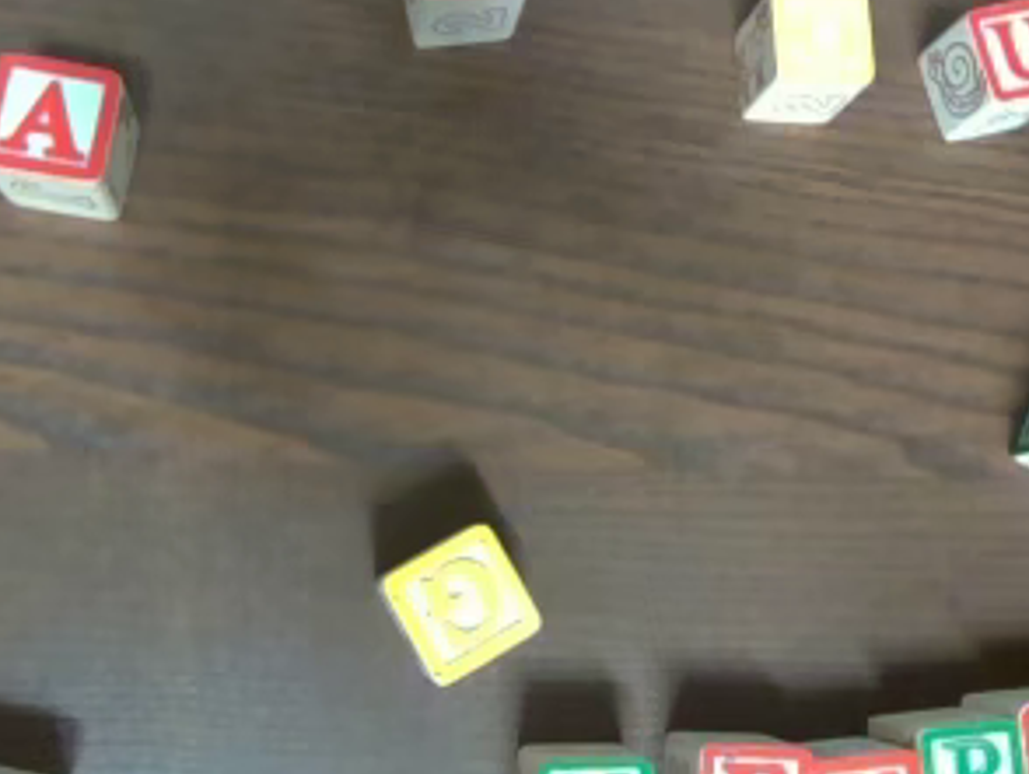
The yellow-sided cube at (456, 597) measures 3 centimetres across.
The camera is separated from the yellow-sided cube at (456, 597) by 28 centimetres.
